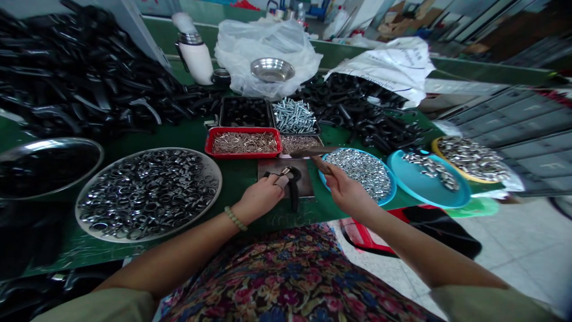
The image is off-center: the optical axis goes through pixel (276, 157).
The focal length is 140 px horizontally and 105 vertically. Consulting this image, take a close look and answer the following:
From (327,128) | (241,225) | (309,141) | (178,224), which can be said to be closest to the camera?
(241,225)

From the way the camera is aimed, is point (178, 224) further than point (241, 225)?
Yes

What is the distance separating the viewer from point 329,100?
1.990 ft

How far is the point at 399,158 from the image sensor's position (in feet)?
1.706

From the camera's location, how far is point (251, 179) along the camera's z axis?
383mm

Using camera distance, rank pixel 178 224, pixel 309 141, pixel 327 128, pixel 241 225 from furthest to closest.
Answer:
pixel 327 128 → pixel 309 141 → pixel 178 224 → pixel 241 225

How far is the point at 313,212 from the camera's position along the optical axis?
1.179 feet

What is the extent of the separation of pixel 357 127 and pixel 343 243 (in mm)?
1157

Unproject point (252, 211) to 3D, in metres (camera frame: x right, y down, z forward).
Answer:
(-0.046, 0.139, 0.264)

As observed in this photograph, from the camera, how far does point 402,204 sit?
446 millimetres

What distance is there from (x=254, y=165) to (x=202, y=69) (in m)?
0.554

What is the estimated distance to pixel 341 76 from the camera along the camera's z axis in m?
0.701

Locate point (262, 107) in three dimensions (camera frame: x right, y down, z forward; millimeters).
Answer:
(-50, -245, 510)

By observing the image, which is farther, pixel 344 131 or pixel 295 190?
pixel 344 131

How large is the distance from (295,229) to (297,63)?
0.818 metres

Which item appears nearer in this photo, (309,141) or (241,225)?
(241,225)

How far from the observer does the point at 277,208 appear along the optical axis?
1.161ft

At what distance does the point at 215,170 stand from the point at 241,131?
0.172 m

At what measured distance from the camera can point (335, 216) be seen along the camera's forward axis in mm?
357

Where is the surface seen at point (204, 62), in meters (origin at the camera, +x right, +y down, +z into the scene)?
(-0.273, -0.474, 0.519)

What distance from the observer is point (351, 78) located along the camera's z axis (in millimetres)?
723

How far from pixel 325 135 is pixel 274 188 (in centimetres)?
37.4

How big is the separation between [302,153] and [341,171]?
0.084 meters
